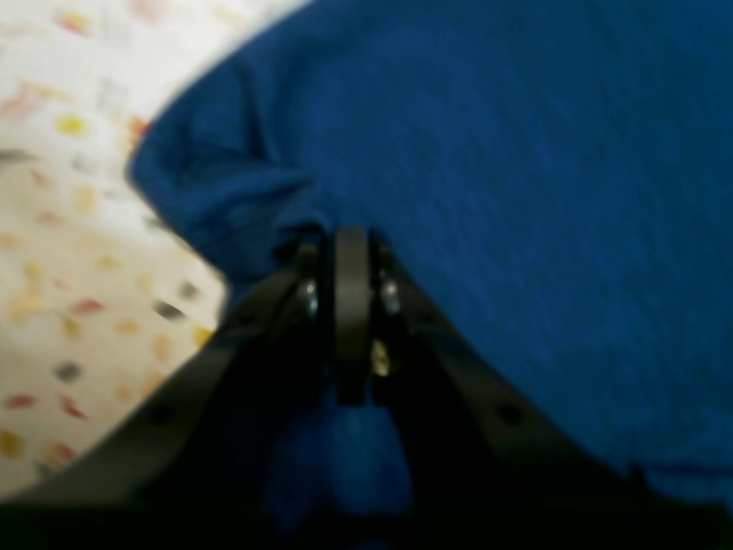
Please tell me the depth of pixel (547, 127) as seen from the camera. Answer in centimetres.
approx. 14.7 centimetres
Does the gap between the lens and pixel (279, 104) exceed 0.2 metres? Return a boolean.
false
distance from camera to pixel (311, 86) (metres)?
approx. 0.149 metres
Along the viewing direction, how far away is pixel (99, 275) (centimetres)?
approx. 16.8 centimetres
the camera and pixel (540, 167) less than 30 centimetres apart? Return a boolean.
true
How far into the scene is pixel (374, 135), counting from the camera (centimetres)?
approx. 14.7 centimetres
